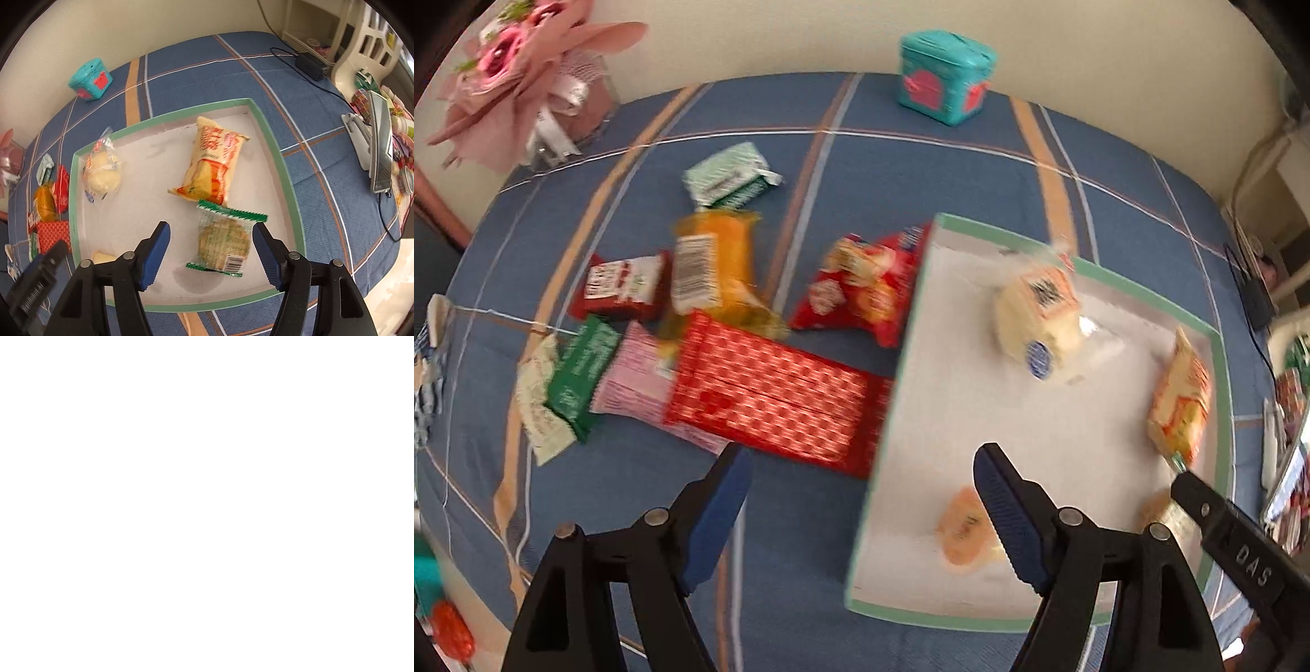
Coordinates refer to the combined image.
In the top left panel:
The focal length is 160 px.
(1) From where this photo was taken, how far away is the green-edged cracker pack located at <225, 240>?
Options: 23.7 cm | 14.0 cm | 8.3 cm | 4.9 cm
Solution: 14.0 cm
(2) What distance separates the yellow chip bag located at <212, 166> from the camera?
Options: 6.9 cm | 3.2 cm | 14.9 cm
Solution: 14.9 cm
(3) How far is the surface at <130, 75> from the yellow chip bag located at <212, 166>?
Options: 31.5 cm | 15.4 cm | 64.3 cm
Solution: 31.5 cm
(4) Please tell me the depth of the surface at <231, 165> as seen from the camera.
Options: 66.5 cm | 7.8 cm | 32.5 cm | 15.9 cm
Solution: 15.9 cm
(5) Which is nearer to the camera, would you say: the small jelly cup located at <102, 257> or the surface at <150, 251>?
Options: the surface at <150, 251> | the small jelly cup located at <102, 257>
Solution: the surface at <150, 251>
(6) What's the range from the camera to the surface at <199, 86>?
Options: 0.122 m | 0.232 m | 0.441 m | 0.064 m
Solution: 0.232 m
